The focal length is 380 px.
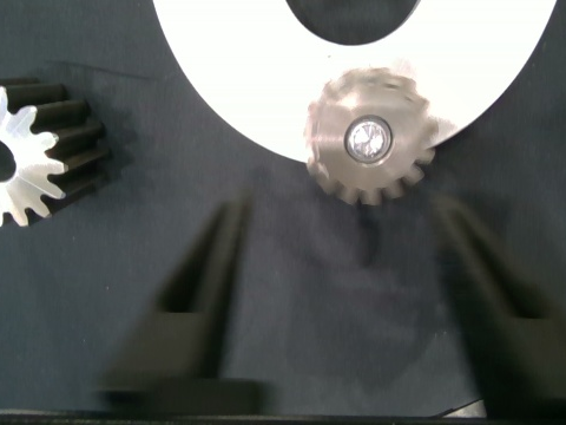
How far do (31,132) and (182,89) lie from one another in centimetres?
5.2

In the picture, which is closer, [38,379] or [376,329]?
[376,329]

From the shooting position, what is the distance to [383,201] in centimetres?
15.8

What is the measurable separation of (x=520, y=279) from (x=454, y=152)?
0.076 metres

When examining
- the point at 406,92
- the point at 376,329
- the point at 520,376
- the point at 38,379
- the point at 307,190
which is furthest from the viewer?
the point at 38,379

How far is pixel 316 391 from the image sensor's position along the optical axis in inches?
7.79

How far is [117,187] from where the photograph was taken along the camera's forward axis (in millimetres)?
164

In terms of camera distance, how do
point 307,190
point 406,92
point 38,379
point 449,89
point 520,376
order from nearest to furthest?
point 520,376
point 406,92
point 449,89
point 307,190
point 38,379

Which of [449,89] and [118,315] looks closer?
[449,89]

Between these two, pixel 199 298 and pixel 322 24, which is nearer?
pixel 199 298

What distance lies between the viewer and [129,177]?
0.533 ft

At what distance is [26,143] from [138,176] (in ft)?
0.135

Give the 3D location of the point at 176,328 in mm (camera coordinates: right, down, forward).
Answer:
(-21, 23, 76)

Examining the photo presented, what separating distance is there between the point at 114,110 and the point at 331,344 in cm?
14.1

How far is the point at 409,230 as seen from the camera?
0.162 metres

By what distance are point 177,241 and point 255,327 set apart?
0.184 ft

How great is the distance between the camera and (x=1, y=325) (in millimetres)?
196

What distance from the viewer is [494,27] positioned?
0.126 metres

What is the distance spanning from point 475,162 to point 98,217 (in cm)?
16.0

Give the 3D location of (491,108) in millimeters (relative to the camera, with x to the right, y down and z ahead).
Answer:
(79, -40, 141)

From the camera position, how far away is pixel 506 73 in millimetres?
131

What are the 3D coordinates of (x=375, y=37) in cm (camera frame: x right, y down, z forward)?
(3.3, -6.2, 13.3)

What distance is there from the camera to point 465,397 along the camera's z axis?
193 mm
